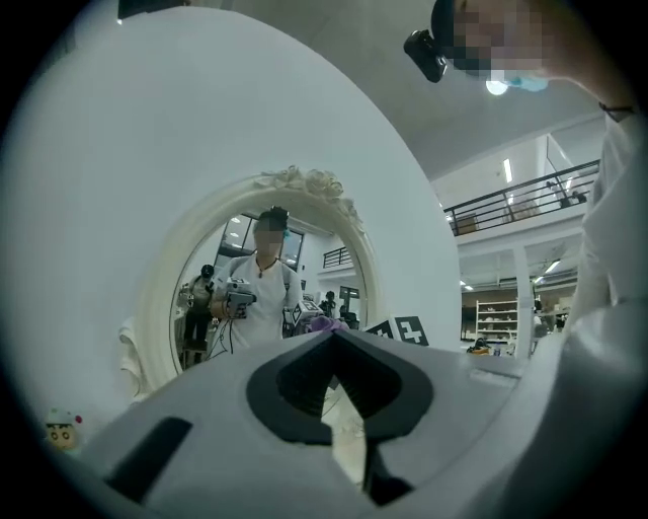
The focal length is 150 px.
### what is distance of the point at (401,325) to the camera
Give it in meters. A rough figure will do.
0.21

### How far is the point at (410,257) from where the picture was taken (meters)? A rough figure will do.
0.60

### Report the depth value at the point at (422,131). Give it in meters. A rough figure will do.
2.75

